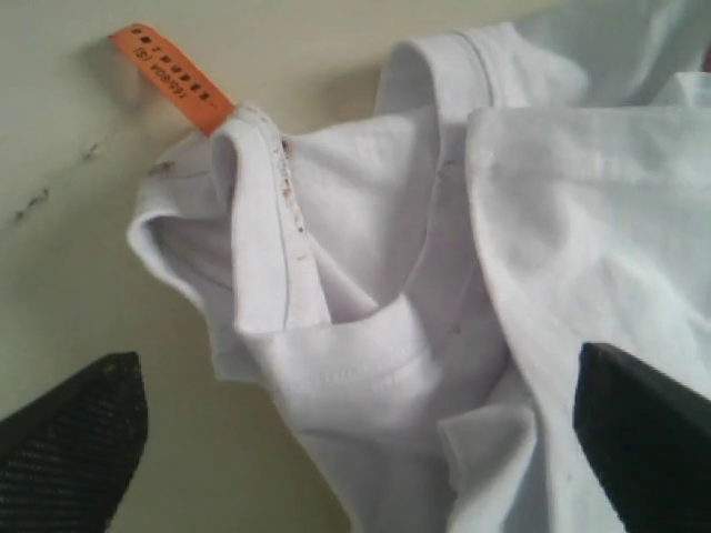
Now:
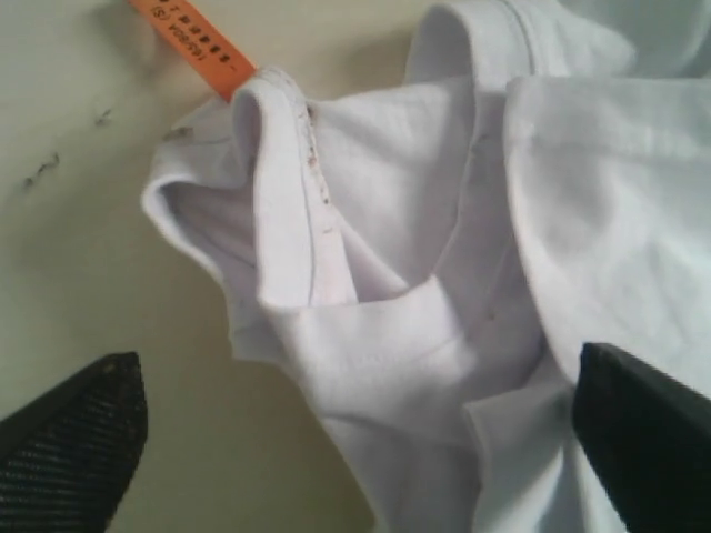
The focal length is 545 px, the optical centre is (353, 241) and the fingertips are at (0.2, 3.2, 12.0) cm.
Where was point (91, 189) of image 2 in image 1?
[80, 221]
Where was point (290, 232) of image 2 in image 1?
[266, 262]
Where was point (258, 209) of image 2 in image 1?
[235, 241]
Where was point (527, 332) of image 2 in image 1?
[491, 345]
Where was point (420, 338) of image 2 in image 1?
[389, 355]
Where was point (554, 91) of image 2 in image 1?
[511, 123]
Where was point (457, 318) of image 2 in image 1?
[424, 333]
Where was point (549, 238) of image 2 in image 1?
[510, 258]
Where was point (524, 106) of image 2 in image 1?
[484, 137]
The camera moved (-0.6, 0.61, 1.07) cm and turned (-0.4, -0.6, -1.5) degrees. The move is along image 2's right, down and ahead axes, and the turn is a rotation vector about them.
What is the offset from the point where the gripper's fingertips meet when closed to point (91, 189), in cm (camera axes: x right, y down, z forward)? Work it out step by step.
Same point in image 1: (80, 221)
Lens distortion: small
Corrected for the turn = (80, 221) rotated by (0.4, 0.6, 1.5) degrees = (88, 210)
Disparity in y = 210 - 189 = 21 px
Pixels from centre = 210 - 241 = -31 px
Depth = (focal length * move down - pixels from centre * move ahead) / disparity = (545 * 0.61 - (-31) * 1.07) / 21 = (332.45 - (-33.17)) / 21 = 365.62 / 21 = 17.4 cm
Right of the camera = (x - centre x) * depth / focal length = (91 - 353) * 17.4 / 545 = -8.4 cm
Down from the camera = (y - centre y) * depth / focal length = (189 - 241) * 17.4 / 545 = -1.7 cm
From the fingertips = (right, down, depth) - fingertips = (-8.4, -1.7, 17.4) - (0.2, 3.2, 12.0) = (-8.6, -4.9, 5.4) cm
Between the fingers? no
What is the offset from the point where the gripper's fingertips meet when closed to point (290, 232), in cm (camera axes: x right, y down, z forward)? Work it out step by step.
Same point in image 1: (266, 262)
Lens distortion: small
Corrected for the turn = (266, 262) rotated by (0.4, 0.6, 1.5) degrees = (271, 256)
Disparity in y = 256 - 232 = 24 px
Pixels from centre = 256 - 241 = 15 px
Depth = (focal length * move down - pixels from centre * move ahead) / disparity = (545 * 0.61 - 15 * 1.07) / 24 = (332.45 - 16.05) / 24 = 316.4 / 24 = 13.2 cm
Right of the camera = (x - centre x) * depth / focal length = (290 - 353) * 13.2 / 545 = -1.5 cm
Down from the camera = (y - centre y) * depth / focal length = (232 - 241) * 13.2 / 545 = -0.2 cm
From the fingertips = (right, down, depth) - fingertips = (-1.5, -0.2, 13.2) - (0.2, 3.2, 12.0) = (-1.7, -3.4, 1.2) cm
Between the fingers? no
